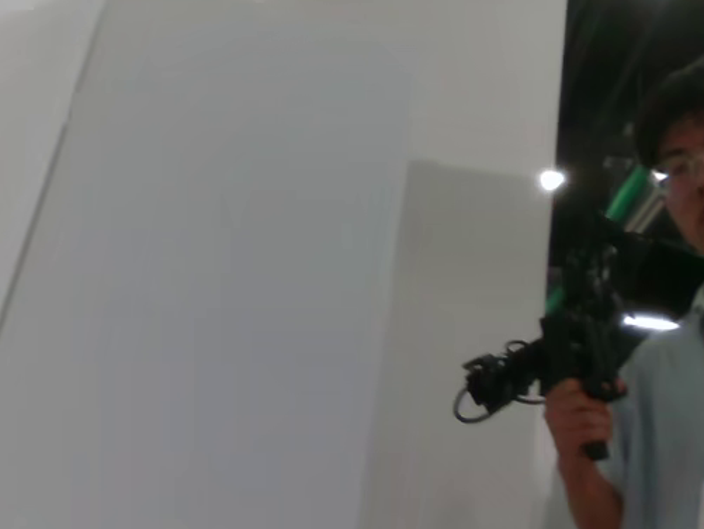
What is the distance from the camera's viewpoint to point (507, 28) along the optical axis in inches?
91.48

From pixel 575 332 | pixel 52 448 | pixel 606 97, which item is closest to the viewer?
pixel 52 448

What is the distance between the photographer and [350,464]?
0.888 meters

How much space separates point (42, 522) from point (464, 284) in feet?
4.430

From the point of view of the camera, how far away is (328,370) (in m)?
0.922

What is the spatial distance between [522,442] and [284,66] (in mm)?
1158

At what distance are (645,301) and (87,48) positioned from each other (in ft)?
3.055

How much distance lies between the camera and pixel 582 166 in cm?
512.3

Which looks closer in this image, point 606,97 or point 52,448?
point 52,448

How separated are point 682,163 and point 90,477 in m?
0.840

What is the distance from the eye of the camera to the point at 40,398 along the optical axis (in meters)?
0.883

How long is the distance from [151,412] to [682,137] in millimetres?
780

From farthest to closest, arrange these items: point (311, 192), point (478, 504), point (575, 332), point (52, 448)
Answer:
point (478, 504) > point (575, 332) > point (311, 192) > point (52, 448)

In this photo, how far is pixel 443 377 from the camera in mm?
1962

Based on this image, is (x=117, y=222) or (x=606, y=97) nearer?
(x=117, y=222)

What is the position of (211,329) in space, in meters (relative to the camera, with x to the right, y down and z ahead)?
(-0.153, 0.071, 0.927)

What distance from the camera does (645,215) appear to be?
166.19 inches

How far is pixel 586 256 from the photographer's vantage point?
4.595 feet

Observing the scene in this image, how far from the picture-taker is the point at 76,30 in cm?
102.3

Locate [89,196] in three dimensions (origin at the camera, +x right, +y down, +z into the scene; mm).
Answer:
(-302, -78, 982)

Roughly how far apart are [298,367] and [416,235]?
1204 mm

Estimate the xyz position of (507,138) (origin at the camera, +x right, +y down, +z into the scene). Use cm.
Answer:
(39.8, -32.2, 219.4)

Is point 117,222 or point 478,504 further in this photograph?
point 478,504
